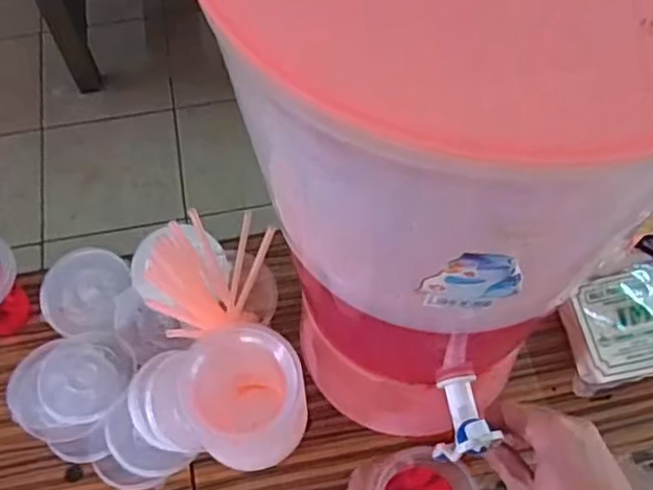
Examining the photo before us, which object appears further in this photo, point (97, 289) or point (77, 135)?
point (77, 135)

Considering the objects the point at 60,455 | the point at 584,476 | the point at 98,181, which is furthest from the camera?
the point at 98,181

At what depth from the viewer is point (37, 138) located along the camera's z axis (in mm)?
1591

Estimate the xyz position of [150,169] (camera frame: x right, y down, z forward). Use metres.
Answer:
(-0.379, -0.162, 1.535)

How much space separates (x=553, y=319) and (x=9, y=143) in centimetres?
131.4

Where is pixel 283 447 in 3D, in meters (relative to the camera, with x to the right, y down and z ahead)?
(-0.034, 0.162, 0.554)

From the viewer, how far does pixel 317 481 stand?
0.666 m

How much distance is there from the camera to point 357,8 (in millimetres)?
261

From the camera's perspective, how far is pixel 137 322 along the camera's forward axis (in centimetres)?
69.7

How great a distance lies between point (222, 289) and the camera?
2.195ft

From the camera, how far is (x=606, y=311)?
66.7 cm

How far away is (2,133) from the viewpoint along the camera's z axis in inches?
63.21

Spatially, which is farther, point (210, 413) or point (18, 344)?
point (18, 344)

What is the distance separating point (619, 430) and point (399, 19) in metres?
0.562

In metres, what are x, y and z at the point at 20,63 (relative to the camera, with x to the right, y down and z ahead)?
(-0.718, -0.425, 1.686)

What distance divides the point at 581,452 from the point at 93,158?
4.337 ft

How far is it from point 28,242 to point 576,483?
1.281 metres

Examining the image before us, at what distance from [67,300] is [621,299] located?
54.8cm

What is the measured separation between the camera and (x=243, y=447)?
1.772 feet

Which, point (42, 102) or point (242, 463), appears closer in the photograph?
point (242, 463)

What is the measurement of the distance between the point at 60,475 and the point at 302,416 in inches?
10.25

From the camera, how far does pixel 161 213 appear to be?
59.74 inches

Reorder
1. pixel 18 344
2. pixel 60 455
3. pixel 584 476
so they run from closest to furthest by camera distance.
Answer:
pixel 584 476 < pixel 60 455 < pixel 18 344
